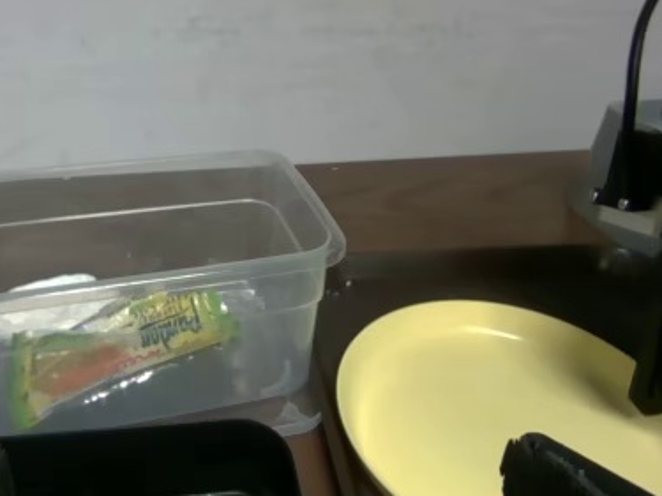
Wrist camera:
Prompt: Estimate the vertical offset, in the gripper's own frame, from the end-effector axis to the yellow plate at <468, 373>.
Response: Down: 139 millimetres.

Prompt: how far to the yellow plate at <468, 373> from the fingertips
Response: 285 millimetres.

